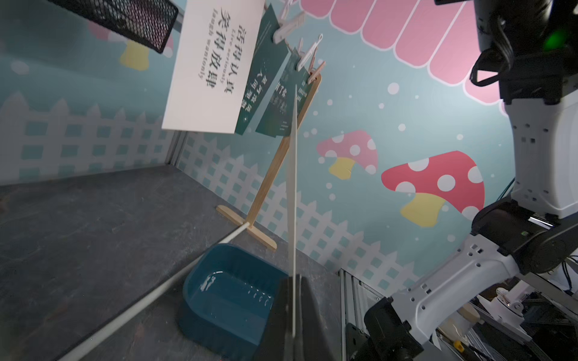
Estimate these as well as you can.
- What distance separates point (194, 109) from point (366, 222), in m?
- roughly 0.61 meters
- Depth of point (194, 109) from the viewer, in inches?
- roughly 7 inches
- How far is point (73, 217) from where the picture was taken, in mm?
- roughly 382 millimeters
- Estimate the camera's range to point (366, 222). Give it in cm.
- roughly 66 centimeters
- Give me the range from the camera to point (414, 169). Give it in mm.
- roughly 605 millimeters
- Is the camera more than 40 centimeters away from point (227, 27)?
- no
